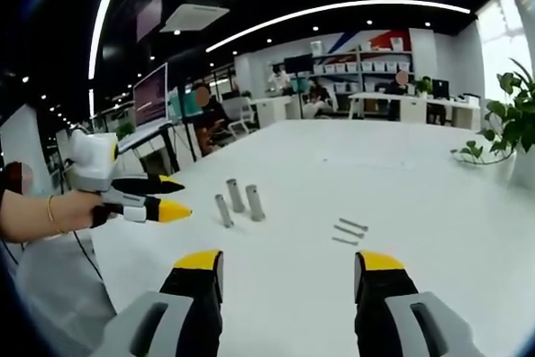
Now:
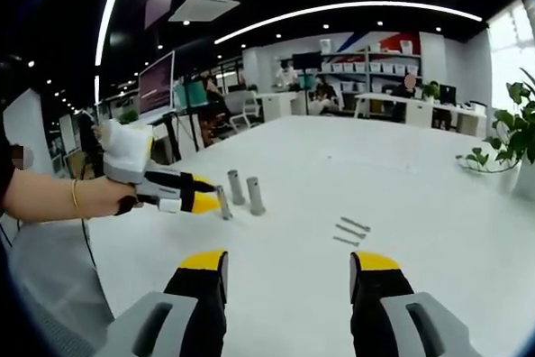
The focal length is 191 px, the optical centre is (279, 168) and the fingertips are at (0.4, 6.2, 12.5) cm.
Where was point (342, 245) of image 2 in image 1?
[341, 245]
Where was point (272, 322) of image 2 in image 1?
[273, 323]
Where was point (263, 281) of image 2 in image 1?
[264, 284]
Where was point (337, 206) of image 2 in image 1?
[334, 208]
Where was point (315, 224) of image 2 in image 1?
[314, 226]
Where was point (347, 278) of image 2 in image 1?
[351, 278]
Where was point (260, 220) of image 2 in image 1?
[260, 226]
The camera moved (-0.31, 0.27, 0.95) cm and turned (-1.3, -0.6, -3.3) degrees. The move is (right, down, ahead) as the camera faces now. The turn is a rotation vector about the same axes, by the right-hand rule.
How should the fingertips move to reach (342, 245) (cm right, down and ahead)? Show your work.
Same point in image 1: (341, 245)
Lens distortion: small
Corrected for the turn = (341, 245) rotated by (1.3, 0.6, 3.3) degrees = (338, 244)
Parallax in x = 338 - 342 = -4 px, too small to triangulate
Depth by eye ≈ 24.0 cm
Right of the camera ≈ 8.7 cm
Down from the camera ≈ 10.6 cm
Offset = (right, down, depth) - fingertips = (8.7, 10.6, 24.0) - (0.4, 6.2, 12.5) = (8.3, 4.4, 11.5) cm
Between the fingers? no
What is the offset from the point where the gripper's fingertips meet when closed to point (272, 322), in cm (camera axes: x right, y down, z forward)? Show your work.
Same point in image 1: (273, 323)
Lens distortion: too large to triangulate
Depth by eye ≈ 15.0 cm
Right of the camera ≈ -0.7 cm
Down from the camera ≈ 15.8 cm
Offset = (right, down, depth) - fingertips = (-0.7, 15.8, 15.0) - (0.4, 6.2, 12.5) = (-1.1, 9.6, 2.5) cm
Between the fingers? no
